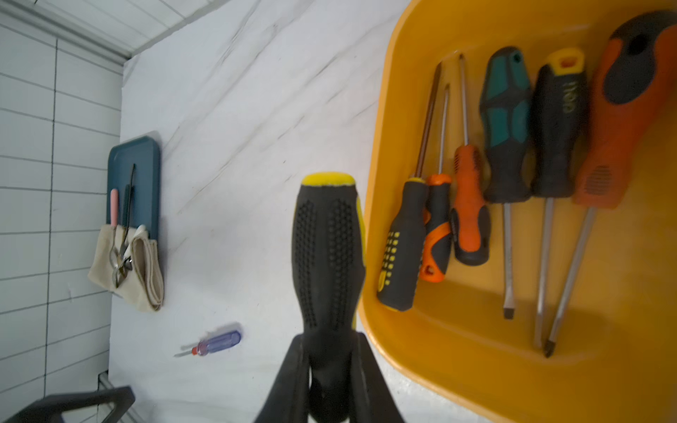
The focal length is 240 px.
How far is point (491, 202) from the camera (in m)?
0.17
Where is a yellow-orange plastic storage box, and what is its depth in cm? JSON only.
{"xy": [607, 378], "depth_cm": 13.6}
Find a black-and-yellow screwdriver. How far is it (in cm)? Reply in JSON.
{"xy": [400, 266], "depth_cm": 17.2}
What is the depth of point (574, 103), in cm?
14.2
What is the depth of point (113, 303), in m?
0.56
